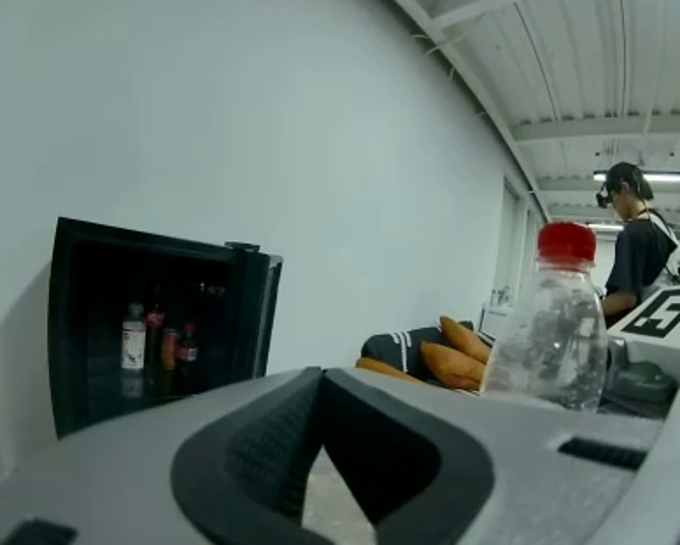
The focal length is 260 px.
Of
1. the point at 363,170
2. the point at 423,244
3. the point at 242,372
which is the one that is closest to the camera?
the point at 242,372

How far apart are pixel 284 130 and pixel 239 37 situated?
422 millimetres

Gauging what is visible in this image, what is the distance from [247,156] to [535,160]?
13.670 ft

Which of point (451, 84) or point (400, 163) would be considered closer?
point (400, 163)

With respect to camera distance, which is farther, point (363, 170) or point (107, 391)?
point (363, 170)

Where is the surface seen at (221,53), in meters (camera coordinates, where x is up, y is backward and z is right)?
(0.797, -0.723, -0.429)

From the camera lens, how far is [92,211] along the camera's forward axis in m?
0.570

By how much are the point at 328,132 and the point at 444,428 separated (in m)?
1.237

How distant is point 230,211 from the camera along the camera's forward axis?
0.869 metres

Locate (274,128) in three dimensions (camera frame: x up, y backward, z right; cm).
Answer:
(56.2, -92.4, -25.5)

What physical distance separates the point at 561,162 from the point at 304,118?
406.1 cm

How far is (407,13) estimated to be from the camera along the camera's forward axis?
1.359m

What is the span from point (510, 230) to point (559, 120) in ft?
5.849

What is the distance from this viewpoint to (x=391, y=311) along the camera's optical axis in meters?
1.583

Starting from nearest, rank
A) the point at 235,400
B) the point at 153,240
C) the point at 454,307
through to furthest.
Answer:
the point at 235,400 → the point at 153,240 → the point at 454,307

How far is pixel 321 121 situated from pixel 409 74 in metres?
0.925

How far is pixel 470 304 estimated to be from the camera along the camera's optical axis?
2473 mm

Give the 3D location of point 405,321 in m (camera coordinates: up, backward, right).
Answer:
(-0.323, -1.708, 0.428)

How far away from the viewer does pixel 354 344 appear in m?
1.401

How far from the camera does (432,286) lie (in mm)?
1879

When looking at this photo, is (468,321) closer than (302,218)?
No

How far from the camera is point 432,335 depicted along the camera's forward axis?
1856 mm

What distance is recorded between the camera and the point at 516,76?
1802mm
